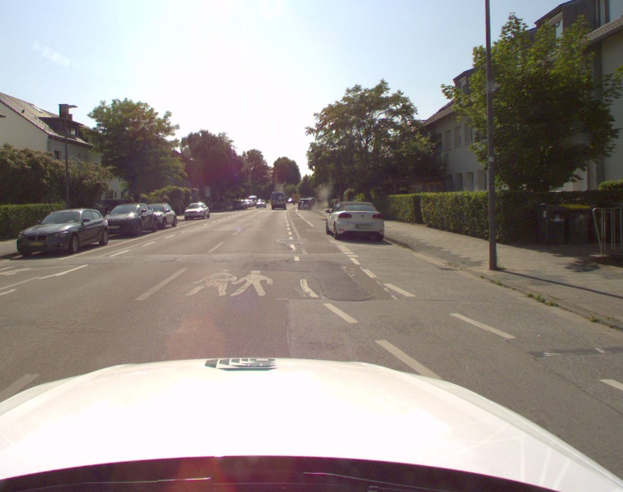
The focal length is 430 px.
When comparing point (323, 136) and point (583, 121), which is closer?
point (583, 121)

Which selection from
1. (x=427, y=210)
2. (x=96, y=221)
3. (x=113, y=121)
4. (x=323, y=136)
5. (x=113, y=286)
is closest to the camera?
(x=113, y=286)

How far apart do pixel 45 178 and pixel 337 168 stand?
70.4 feet

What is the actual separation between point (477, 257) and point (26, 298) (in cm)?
992

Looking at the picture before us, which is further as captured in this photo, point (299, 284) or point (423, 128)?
point (423, 128)

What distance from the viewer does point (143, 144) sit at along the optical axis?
33312mm

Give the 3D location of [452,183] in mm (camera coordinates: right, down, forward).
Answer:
(9356, -4440, 31738)

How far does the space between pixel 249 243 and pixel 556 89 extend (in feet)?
32.6

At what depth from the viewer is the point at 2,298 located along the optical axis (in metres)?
6.37

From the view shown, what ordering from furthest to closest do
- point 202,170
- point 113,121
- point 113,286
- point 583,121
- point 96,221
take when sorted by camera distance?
point 202,170
point 113,121
point 96,221
point 583,121
point 113,286

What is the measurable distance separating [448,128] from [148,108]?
23973mm

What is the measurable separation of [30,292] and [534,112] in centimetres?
1375

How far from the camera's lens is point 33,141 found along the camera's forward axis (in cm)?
2809

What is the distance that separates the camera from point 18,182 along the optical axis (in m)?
21.1

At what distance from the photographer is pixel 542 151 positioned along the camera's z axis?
1402 centimetres

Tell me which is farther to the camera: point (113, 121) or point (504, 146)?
point (113, 121)

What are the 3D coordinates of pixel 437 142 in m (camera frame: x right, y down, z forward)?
(8.88, -7.58, 33.06)

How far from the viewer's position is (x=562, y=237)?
1286cm

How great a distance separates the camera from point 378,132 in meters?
33.1

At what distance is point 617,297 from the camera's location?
23.4ft

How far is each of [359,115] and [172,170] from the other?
54.2ft

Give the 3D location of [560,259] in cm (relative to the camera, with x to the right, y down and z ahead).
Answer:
(523, 21, 1062)

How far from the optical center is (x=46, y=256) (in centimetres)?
1187
